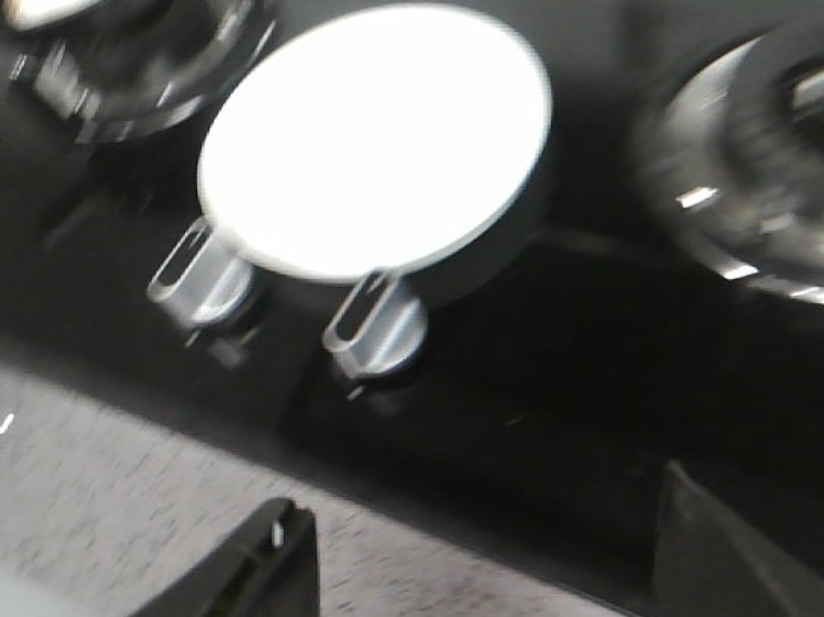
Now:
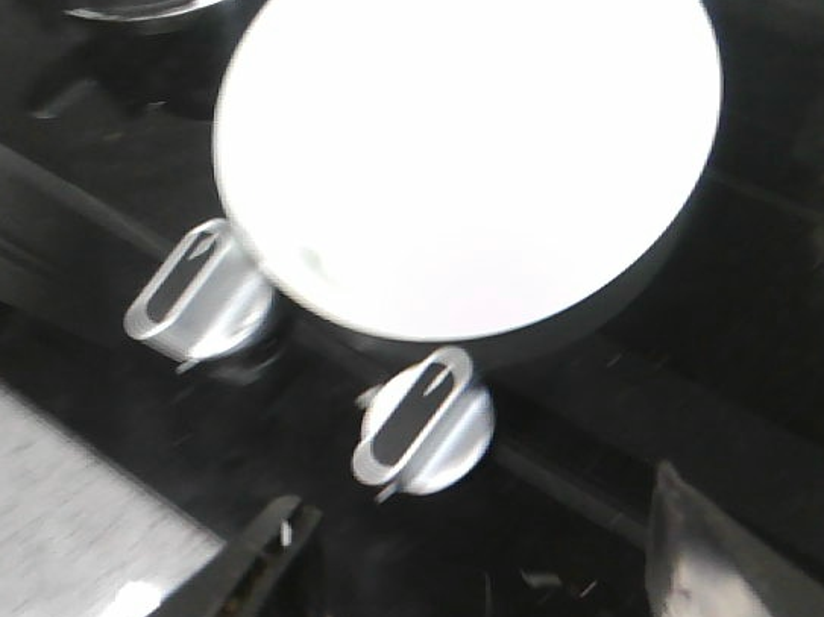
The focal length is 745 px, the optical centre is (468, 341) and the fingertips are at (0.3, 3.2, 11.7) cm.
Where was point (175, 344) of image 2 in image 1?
[182, 308]
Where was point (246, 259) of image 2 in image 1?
[228, 251]
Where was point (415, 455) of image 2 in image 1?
[367, 334]
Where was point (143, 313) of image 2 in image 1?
[157, 281]
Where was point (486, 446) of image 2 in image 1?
[423, 338]
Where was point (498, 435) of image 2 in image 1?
[432, 337]
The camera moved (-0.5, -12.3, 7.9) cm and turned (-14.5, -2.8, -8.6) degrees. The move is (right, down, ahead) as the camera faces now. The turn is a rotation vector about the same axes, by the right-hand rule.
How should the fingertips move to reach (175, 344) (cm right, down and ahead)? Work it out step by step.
Match in image 1: (182, 308)
Lens distortion: small
With the camera's turn undone = (182, 308) rotated by (14.5, 2.8, 8.6) degrees = (232, 74)
Disparity in y = 74 - 344 = -270 px
Pixels from centre = 74 - 341 = -267 px
Depth = (focal length * move down - pixels from centre * move ahead) / disparity = (745 * (-12.3) - (-267) * 7.9) / (-270) = (-9163.5 - (-2109.3)) / (-270) = -7054.2 / (-270) = 26.1 cm
Right of the camera = (x - centre x) * depth / focal length = (175 - 468) * 26.1 / 745 = -10.3 cm
Down from the camera = (y - centre y) * depth / focal length = (344 - 341) * 26.1 / 745 = 0.1 cm
From the fingertips = (right, down, depth) - fingertips = (-10.3, 0.1, 26.1) - (0.3, 3.2, 11.7) = (-10.6, -3.1, 14.4) cm
Between the fingers? no
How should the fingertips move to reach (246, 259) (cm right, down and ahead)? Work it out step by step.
Match in image 1: (228, 251)
Lens distortion: small
With the camera's turn undone = (228, 251) rotated by (14.5, 2.8, 8.6) degrees = (284, 17)
Disparity in y = 17 - 259 = -242 px
Pixels from centre = 17 - 341 = -324 px
Depth = (focal length * move down - pixels from centre * move ahead) / disparity = (745 * (-12.3) - (-324) * 7.9) / (-242) = (-9163.5 - (-2559.6)) / (-242) = -6603.9 / (-242) = 27.3 cm
Right of the camera = (x - centre x) * depth / focal length = (246 - 468) * 27.3 / 745 = -8.1 cm
Down from the camera = (y - centre y) * depth / focal length = (259 - 341) * 27.3 / 745 = -3.0 cm
From the fingertips = (right, down, depth) - fingertips = (-8.1, -3.0, 27.3) - (0.3, 3.2, 11.7) = (-8.4, -6.2, 15.6) cm
Between the fingers? no
